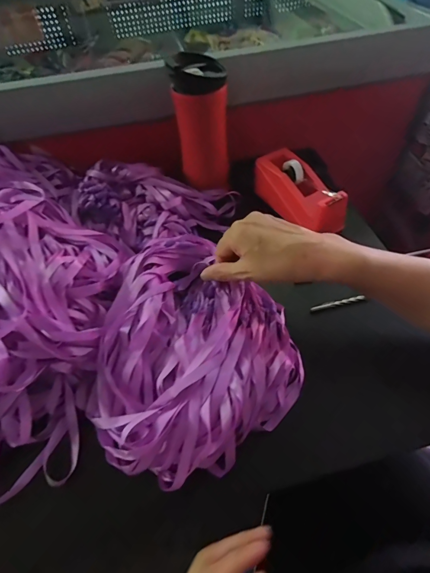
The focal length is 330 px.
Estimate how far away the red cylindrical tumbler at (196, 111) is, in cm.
49.0
